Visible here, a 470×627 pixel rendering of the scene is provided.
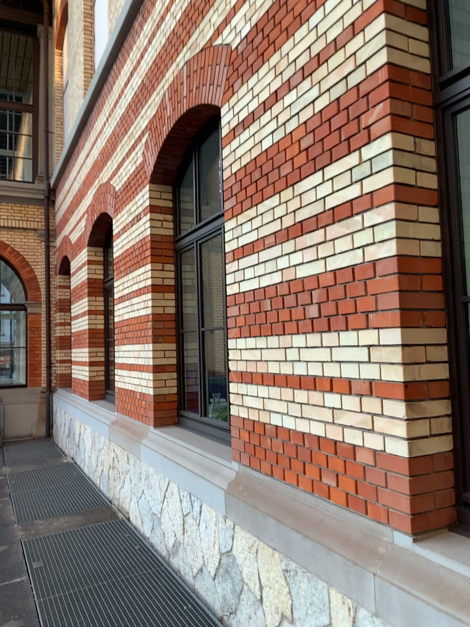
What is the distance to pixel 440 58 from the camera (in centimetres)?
217

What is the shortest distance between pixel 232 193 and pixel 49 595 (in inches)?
117

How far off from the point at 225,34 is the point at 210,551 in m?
3.39

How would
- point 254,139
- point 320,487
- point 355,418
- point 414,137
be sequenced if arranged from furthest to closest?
1. point 254,139
2. point 320,487
3. point 355,418
4. point 414,137

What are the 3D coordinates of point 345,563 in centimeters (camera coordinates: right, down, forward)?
(46, 105, 213)

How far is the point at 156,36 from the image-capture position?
186 inches

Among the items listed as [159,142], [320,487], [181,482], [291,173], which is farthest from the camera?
[159,142]

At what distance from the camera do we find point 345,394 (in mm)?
2293

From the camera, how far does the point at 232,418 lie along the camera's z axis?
3.30m

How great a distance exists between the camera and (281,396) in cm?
276

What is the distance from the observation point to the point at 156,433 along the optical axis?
4543 millimetres

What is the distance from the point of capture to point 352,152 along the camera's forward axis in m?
2.27

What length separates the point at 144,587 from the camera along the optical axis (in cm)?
351

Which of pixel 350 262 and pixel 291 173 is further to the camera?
pixel 291 173

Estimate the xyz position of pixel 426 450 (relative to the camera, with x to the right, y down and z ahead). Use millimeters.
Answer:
(749, 562, 2025)

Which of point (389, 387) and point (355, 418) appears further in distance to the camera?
point (355, 418)

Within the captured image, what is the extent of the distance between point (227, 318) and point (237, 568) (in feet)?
4.87

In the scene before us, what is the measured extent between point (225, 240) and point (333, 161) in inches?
45.5

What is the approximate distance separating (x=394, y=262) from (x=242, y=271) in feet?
4.13

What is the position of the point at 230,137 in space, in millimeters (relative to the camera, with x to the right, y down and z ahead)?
(-25, -1106, 3387)

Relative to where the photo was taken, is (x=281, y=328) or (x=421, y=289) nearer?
(x=421, y=289)

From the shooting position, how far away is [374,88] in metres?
2.16

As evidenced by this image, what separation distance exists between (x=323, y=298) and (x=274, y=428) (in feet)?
2.72
